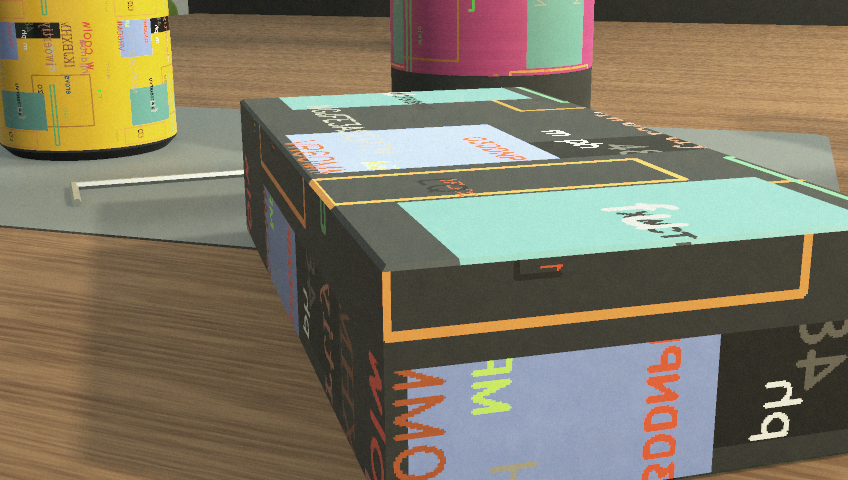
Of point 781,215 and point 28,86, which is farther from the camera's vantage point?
point 28,86

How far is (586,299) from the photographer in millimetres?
157

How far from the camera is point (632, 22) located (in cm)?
121.3

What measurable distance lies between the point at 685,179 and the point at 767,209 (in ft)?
0.08

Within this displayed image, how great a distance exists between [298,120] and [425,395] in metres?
0.14

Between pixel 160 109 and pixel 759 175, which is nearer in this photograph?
pixel 759 175

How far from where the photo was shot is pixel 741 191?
19.0cm

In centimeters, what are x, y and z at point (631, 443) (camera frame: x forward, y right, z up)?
(16.5, 3.2, -3.2)

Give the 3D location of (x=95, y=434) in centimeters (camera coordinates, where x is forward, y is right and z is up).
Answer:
(19.0, -5.9, -3.5)

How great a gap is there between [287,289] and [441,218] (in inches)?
3.18

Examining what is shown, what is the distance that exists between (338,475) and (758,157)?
0.30 meters

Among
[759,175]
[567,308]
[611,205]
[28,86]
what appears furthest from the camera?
[28,86]

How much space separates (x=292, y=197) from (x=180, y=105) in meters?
0.39

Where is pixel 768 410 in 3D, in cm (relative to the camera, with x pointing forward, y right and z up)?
(17.1, 5.6, -2.8)

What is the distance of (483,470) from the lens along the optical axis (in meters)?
0.16

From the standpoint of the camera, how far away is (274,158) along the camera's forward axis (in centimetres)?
24.8

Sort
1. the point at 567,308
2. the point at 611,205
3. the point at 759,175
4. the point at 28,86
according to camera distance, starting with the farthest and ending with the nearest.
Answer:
the point at 28,86
the point at 759,175
the point at 611,205
the point at 567,308

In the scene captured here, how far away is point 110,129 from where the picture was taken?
431mm

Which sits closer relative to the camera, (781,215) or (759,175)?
(781,215)

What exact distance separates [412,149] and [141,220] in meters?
0.14

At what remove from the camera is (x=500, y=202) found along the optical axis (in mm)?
183

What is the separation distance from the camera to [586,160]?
0.717ft

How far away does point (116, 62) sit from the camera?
42.7cm
